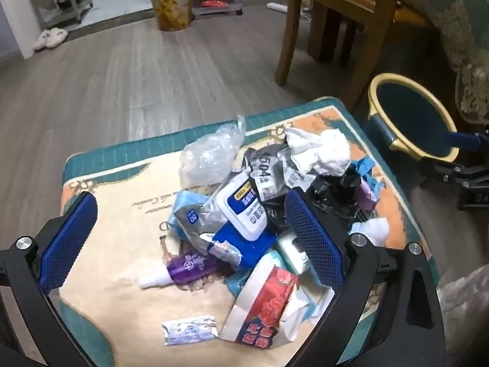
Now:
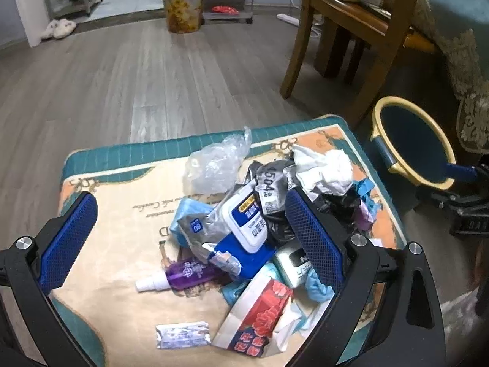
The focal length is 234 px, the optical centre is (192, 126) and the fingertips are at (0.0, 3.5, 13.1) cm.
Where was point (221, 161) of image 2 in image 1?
[214, 150]
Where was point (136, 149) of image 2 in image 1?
[131, 147]
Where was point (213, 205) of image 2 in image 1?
[209, 195]
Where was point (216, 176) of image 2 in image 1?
[211, 166]
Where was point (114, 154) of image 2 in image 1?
[110, 155]
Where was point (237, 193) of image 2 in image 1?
[232, 181]
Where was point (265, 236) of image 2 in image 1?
[264, 223]
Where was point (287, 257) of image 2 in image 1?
[290, 243]
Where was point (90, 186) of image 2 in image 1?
[89, 188]
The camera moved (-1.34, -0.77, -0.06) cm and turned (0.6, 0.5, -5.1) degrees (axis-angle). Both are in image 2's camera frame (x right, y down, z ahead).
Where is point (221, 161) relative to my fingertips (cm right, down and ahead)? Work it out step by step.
Same point in image 1: (214, 150)
Lens distortion: small
Corrected for the turn = (214, 150) rotated by (-0.6, -0.5, 5.1) degrees = (210, 154)
Shift in x = 210 − 221 = -11 px
Pixels from centre = 210 − 192 = 18 px
Depth = (focal length × move right − pixels from centre × move ahead) / shift = (234 × (-1.34) − 18 × (-0.06)) / (-11) = (-313.56 − (-1.08)) / (-11) = -312.48 / (-11) = 28.4 cm
Right of the camera = (x − centre x) × depth / focal length = (221 − 192) × 28.4 / 234 = 3.5 cm
Down from the camera = (y − centre y) × depth / focal length = (161 − 126) × 28.4 / 234 = 4.2 cm
Offset = (right, down, depth) − fingertips = (3.5, 4.2, 28.4) − (0.0, 3.5, 13.1) = (3.5, 0.7, 15.3) cm
If I closed now, would that point be between the fingertips? no
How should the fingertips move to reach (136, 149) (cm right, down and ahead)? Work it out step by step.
Same point in image 1: (131, 147)
Lens distortion: small
Corrected for the turn = (131, 147) rotated by (-0.6, -0.5, 5.1) degrees = (127, 144)
Shift in x = 127 − 136 = -9 px, too small to triangulate
Depth by eye ≈ 36.0 cm
Right of the camera ≈ -8.8 cm
Down from the camera ≈ 3.6 cm
Offset = (right, down, depth) − fingertips = (-8.8, 3.6, 36.0) − (0.0, 3.5, 13.1) = (-8.8, 0.1, 22.9) cm
If I closed now, would that point be between the fingertips? no
